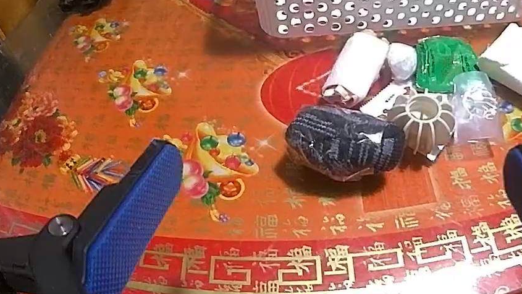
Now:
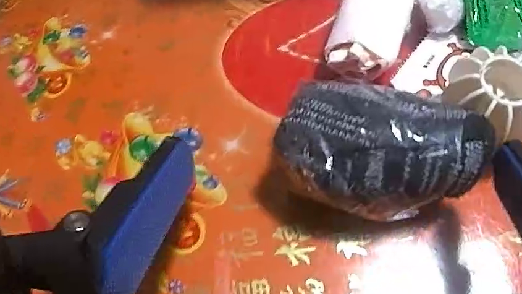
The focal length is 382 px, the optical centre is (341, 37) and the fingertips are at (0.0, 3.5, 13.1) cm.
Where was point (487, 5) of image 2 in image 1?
[435, 61]
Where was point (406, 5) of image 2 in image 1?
[378, 62]
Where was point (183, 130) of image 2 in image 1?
[234, 134]
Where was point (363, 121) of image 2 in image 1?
[330, 124]
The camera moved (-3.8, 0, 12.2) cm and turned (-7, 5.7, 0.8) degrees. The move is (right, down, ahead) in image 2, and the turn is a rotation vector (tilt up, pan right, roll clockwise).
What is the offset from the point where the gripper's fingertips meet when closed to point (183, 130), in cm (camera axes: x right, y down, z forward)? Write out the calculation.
In image 1: (234, 134)
Lens distortion: large, but it has little effect on this depth
Without the rotation = (234, 134) rotated by (7, -5.7, -0.8) degrees = (196, 90)
Parallax in y = 90 - 130 = -40 px
Pixels from centre = 90 - 37 = 53 px
Depth = (focal length × move down - pixels from centre × move ahead) / parallax = (382 × 0 - 53 × 12.2) / (-40) = (0 - 646.6) / (-40) = -646.6 / (-40) = 16.2 cm
Right of the camera ≈ -7.3 cm
Down from the camera ≈ 4.3 cm
Offset = (right, down, depth) - fingertips = (-7.3, 4.3, 16.2) - (0.0, 3.5, 13.1) = (-7.3, 0.8, 3.1) cm
Between the fingers? no
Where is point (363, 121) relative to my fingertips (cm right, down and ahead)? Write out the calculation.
In image 1: (330, 124)
Lens distortion: small
Without the rotation = (330, 124) rotated by (7, -5.7, -0.8) degrees = (293, 77)
Parallax in x = 293 - 363 = -70 px
Pixels from centre = 293 - 341 = -48 px
Depth = (focal length × move right - pixels from centre × move ahead) / parallax = (382 × (-3.8) - (-48) × 12.2) / (-70) = (-1451.6 - (-585.6)) / (-70) = -866 / (-70) = 12.4 cm
Right of the camera = (x - centre x) × depth / focal length = (363 - 341) × 12.4 / 382 = 0.7 cm
Down from the camera = (y - centre y) × depth / focal length = (121 - 37) × 12.4 / 382 = 2.7 cm
Offset = (right, down, depth) - fingertips = (0.7, 2.7, 12.4) - (0.0, 3.5, 13.1) = (0.7, -0.8, -0.7) cm
Between the fingers? yes
